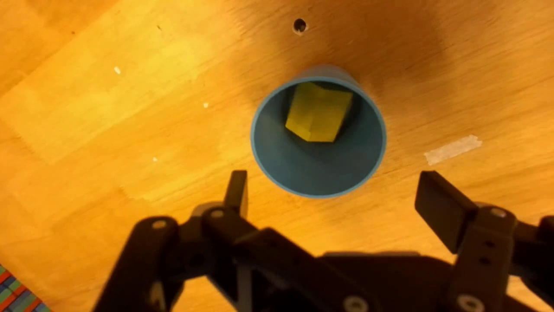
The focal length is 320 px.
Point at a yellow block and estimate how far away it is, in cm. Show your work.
Position in the image: (320, 106)
Edge pixels: (310, 141), (325, 88)
Apparent size = sqrt((325 - 310)^2 + (141 - 88)^2) = 55 px
True size ≈ 4.0 cm
Distance = focal length * true size / apparent size = 320 * 4.0 / 55 = 23.3 cm
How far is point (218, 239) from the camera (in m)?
0.103
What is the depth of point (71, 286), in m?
0.471
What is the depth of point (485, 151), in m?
0.259
